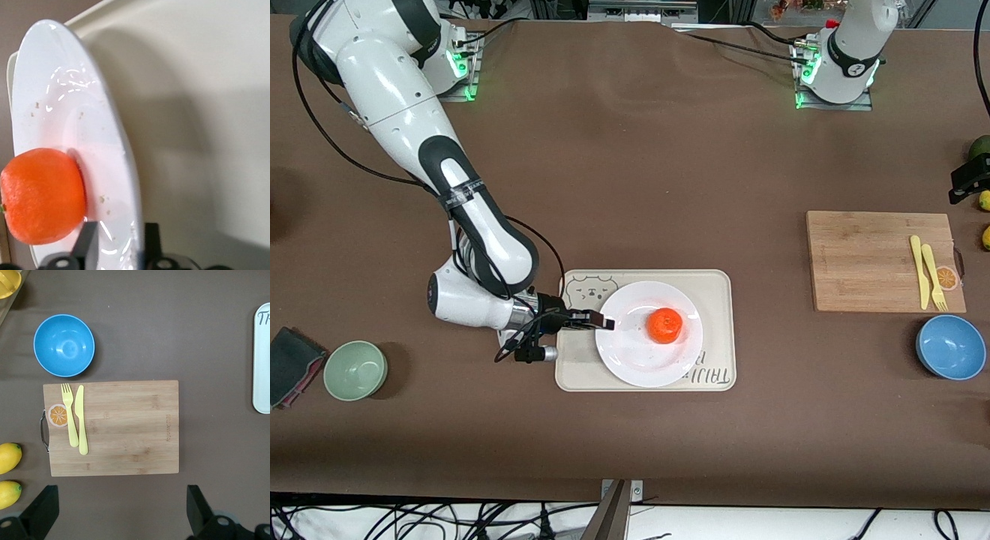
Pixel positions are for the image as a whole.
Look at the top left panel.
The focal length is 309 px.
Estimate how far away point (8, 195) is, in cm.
20.9
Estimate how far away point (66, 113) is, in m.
0.231
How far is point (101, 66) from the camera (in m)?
0.216
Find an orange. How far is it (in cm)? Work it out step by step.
Position in the image: (43, 196)
Edge pixels: (34, 148), (53, 243)
Size in pixels = √((53 - 34)² + (243 - 148)²) = 97 px
Real size ≈ 6.9 cm
Distance from the camera = focal length · real size / size in pixels = 309 · 6.9 / 97 = 22.0 cm
